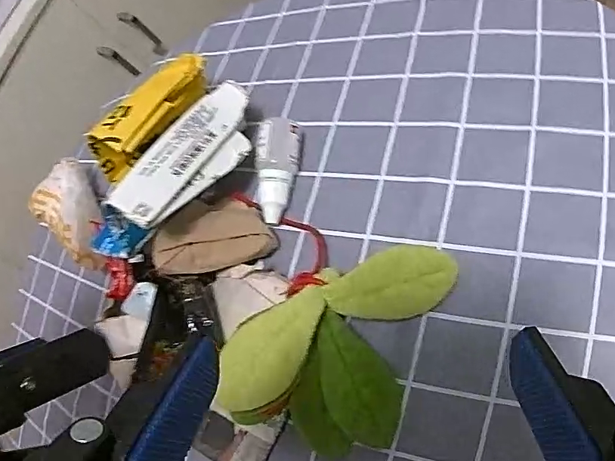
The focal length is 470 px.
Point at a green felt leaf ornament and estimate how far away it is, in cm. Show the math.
Position in the image: (401, 281)
Edges: (328, 306), (456, 264)
Size in pixels = √((456 − 328)² + (306 − 264)²) = 135 px
Actual size ≈ 6.0 cm
Distance from the camera = focal length × actual size / size in pixels = 470 × 6.0 / 135 = 20.9 cm
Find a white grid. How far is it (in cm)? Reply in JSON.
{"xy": [49, 257], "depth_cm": 33.8}
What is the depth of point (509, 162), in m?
0.223
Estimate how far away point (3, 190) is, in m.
0.488
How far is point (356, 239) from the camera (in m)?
0.238
